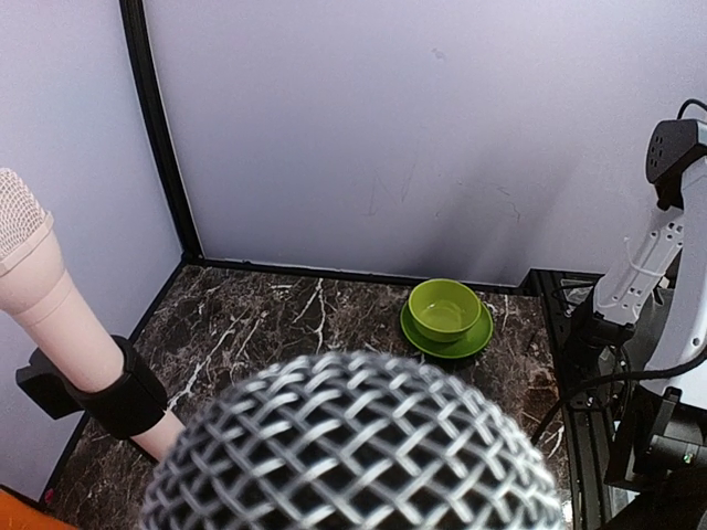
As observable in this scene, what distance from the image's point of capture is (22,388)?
16.1cm

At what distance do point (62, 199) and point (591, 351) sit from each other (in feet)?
2.655

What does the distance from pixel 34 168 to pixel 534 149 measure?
2.456ft

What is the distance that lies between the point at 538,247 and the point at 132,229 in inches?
30.02

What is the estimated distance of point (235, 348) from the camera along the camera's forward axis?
23.02 inches

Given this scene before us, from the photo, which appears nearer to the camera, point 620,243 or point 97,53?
point 97,53

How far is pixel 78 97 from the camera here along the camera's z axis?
0.436 m

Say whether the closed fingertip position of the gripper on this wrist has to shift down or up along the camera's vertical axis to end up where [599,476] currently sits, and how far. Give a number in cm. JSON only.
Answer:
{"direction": "down", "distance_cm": 22.8}

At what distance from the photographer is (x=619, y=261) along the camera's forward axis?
1.266 ft

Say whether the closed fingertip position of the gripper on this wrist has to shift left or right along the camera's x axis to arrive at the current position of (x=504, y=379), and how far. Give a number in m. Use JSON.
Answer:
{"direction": "right", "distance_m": 0.236}

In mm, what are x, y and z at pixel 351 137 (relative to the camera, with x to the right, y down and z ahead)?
(12, -213, 601)

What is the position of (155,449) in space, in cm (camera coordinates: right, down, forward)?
(-11.8, 11.4, 19.8)

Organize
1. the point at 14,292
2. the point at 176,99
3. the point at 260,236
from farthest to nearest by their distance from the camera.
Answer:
the point at 260,236 > the point at 176,99 > the point at 14,292

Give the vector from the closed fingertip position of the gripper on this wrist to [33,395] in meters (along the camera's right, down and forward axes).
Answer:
(-0.190, 0.024, 0.074)

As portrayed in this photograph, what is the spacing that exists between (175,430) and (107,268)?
469mm

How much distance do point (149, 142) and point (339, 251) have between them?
43.6cm

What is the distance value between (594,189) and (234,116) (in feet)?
2.131

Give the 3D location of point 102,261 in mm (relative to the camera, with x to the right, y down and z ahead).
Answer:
(-401, -9, 541)

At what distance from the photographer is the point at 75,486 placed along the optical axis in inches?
15.02

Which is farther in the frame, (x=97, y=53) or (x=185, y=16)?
(x=185, y=16)

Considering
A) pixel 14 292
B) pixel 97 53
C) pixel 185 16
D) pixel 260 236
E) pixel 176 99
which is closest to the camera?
pixel 14 292

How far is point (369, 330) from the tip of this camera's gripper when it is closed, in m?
0.517

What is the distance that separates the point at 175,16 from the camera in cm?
49.8

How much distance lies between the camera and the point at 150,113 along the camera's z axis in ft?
1.946

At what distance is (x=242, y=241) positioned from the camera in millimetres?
794

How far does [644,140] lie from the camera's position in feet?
1.581

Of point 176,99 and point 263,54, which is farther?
point 176,99
